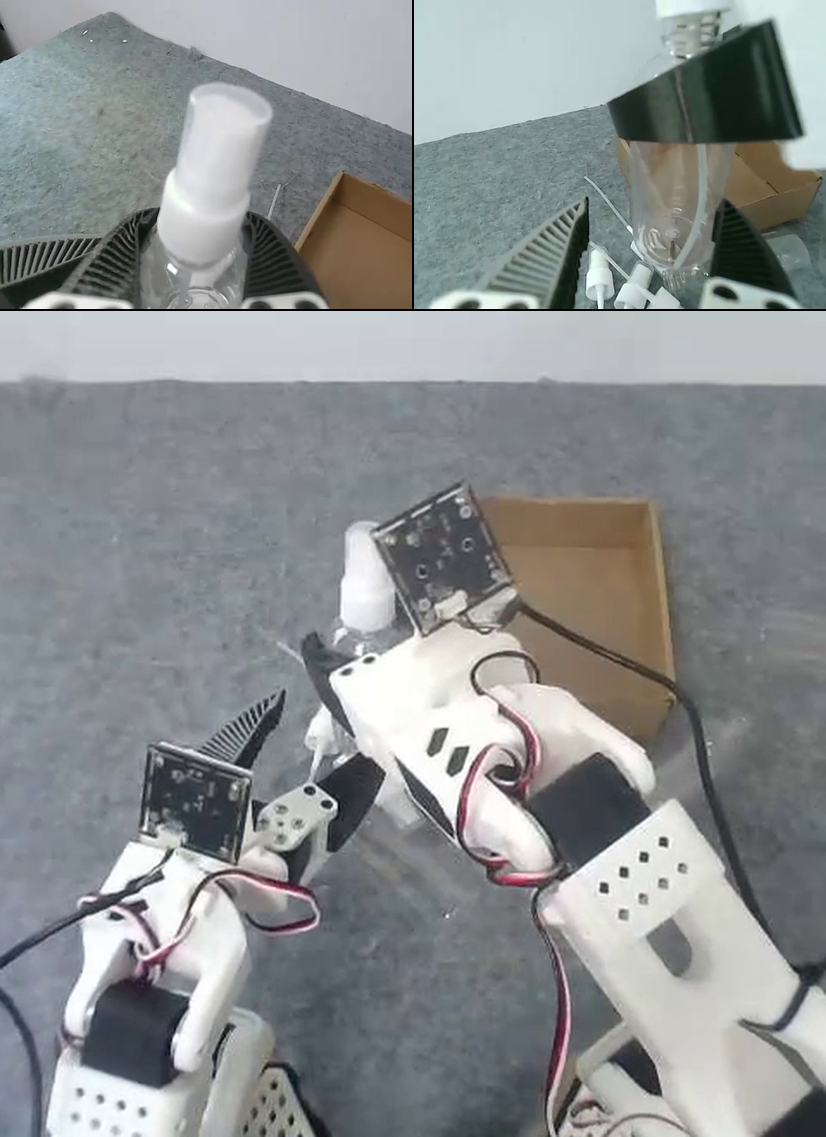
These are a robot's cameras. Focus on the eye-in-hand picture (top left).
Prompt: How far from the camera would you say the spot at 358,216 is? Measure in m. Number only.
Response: 0.345

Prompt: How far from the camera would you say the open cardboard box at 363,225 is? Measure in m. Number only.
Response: 0.338

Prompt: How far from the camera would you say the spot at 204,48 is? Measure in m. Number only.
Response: 0.582

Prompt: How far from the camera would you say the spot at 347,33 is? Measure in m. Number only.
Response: 0.415

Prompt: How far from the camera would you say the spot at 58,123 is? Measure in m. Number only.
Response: 0.478

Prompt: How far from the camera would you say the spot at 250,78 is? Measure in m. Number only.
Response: 0.524

